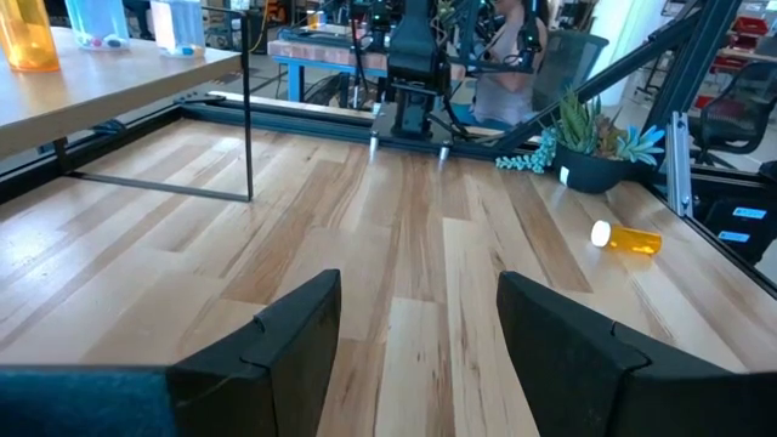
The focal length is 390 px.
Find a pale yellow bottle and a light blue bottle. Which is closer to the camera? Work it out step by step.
Pale yellow bottle: pixel (611, 236), depth ≈ 41.5 cm
Light blue bottle: pixel (98, 20), depth ≈ 28.3 cm
Compare the depths: 28.3 < 41.5
Closer to the camera: light blue bottle
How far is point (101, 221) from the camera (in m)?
0.354
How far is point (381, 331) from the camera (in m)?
0.278
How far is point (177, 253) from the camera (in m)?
0.327
